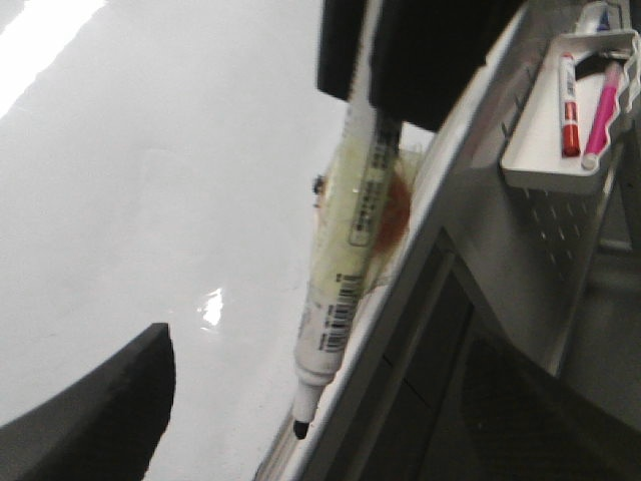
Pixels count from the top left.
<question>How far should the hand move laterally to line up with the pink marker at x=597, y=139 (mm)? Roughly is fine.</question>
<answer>Roughly 262 mm right for the pink marker at x=597, y=139.</answer>
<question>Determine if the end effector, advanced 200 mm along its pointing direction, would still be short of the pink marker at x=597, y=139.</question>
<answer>Yep</answer>
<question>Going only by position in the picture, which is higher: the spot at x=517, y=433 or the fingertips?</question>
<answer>The fingertips are higher in the picture.</answer>
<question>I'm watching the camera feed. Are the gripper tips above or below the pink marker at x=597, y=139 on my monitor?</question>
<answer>In the shot, the gripper tips are below the pink marker at x=597, y=139.</answer>
